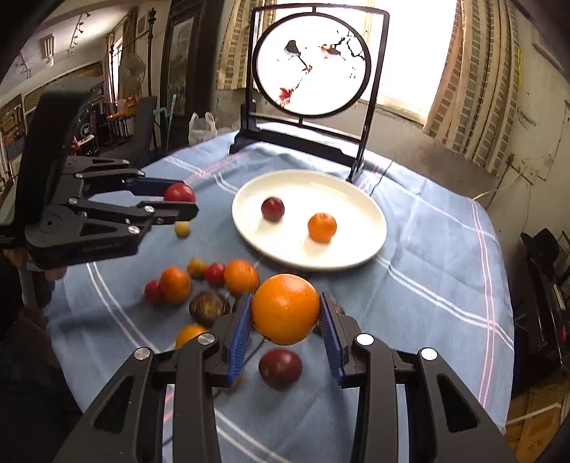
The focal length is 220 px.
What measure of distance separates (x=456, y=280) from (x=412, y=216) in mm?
183

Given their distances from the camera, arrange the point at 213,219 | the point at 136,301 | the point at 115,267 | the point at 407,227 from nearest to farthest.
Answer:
the point at 136,301 < the point at 115,267 < the point at 213,219 < the point at 407,227

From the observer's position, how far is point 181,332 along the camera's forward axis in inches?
7.37

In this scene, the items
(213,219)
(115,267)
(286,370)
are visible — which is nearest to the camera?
(286,370)

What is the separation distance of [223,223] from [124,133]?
3530mm

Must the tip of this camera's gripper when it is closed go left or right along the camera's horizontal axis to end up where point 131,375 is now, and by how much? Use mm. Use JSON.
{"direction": "left", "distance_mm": 54}

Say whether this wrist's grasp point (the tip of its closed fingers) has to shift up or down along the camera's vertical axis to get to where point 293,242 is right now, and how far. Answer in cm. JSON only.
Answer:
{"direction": "up", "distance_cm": 3.7}

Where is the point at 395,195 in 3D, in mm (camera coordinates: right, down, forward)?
(270, -117, 488)

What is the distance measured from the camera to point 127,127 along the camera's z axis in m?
2.312

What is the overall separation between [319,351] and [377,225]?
23.1 centimetres

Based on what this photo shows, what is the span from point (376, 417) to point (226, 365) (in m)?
0.053

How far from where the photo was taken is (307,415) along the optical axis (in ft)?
0.536

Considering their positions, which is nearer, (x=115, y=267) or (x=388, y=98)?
(x=115, y=267)

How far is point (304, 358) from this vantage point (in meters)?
0.211

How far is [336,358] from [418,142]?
1.188 m

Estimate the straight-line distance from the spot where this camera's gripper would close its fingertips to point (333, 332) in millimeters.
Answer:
47

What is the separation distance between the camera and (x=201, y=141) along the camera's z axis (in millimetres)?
1215

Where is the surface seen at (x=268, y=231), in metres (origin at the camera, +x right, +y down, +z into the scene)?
(-0.029, -0.017, 0.341)

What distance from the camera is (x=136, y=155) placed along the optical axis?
1521 millimetres

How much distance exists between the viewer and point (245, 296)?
0.380 ft

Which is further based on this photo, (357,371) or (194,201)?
(194,201)

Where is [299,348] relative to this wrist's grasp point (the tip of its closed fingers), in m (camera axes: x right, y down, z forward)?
(0.013, 0.078, 0.090)

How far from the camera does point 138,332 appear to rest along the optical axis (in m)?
0.199

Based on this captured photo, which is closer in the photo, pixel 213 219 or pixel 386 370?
pixel 386 370

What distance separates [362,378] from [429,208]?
0.537 m

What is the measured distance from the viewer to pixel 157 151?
5.827ft

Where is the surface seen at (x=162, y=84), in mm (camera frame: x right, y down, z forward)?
(-1105, -1407, 1332)
